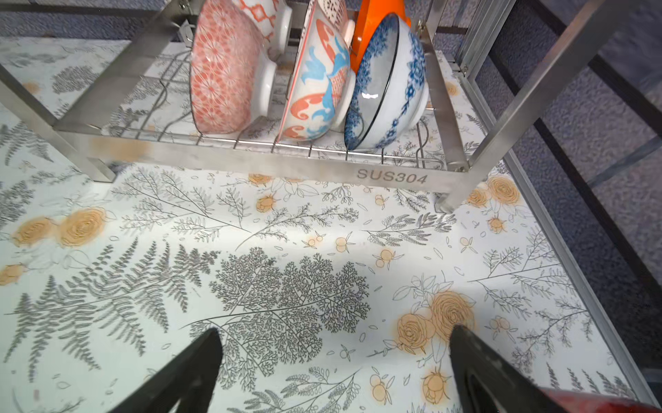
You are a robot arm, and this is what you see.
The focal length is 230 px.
- How far does the spot at pixel x=115, y=41 lie from the point of view of this shot? (in millimetres) Roughly is fine.
= 387
- How far does the spot at pixel x=304, y=313 lie from the point of view of this shot? (in millimetres) Roughly is fine.
= 206
- How far does the spot at pixel x=598, y=292 lie from the point of view of this shot? (in millimetres) Roughly is fine.
= 275
- How far does the spot at pixel x=190, y=87 lie from the point of view of this shot? (in millimetres) Roughly is fine.
= 185
- How far does the spot at pixel x=560, y=256 lie from the point of view of this shot? (in millimetres) Roughly is fine.
= 260
- How far does the spot at pixel x=504, y=41 lie from the point of view of this shot? (in millimetres) Roughly is fine.
= 416
